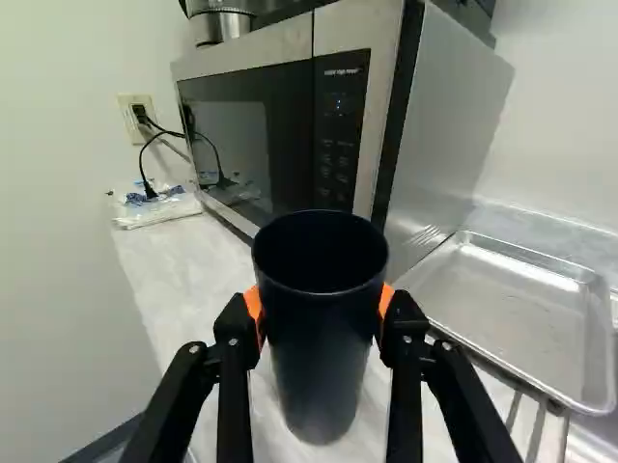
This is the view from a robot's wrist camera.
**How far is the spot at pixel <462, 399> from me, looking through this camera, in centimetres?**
9.5 centimetres

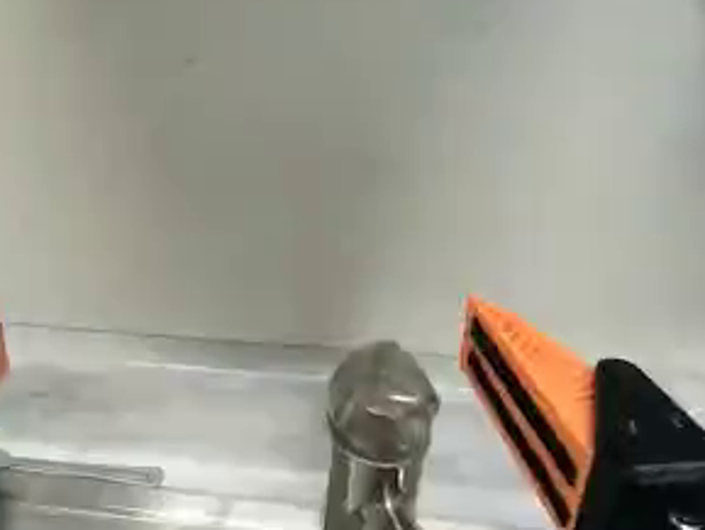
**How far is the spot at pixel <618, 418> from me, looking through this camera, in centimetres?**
13.6 centimetres

